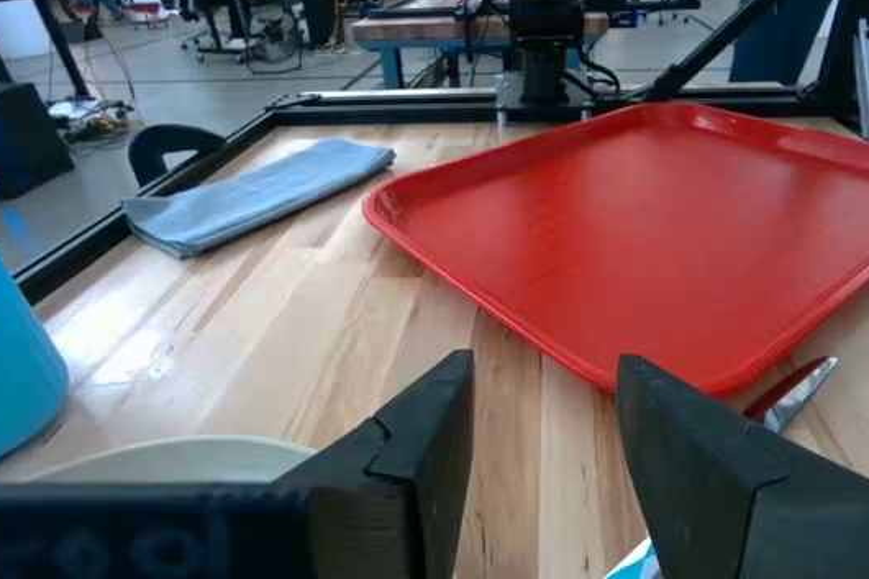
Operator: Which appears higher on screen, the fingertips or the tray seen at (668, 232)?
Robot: In the picture, the tray seen at (668, 232) appears higher than the fingertips.
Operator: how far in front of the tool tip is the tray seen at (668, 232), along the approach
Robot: Looking down the gripper's axis, the fingertips are behind the tray seen at (668, 232) by 33.8 centimetres.
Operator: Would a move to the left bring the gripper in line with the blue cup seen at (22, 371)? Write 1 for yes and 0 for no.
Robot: 1
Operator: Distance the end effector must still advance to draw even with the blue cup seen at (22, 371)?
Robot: The remaining forward travel before the fingers are even with the blue cup seen at (22, 371) is 14.4 centimetres.
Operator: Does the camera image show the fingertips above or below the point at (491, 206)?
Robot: In the camera image, the fingertips are below the point at (491, 206).
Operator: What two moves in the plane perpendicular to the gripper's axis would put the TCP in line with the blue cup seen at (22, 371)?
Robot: The sideways and vertical offset from the gripper's axis to the blue cup seen at (22, 371) is 26.2 centimetres left and 7.9 centimetres down.
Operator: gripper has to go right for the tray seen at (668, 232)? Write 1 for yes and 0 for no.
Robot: 1
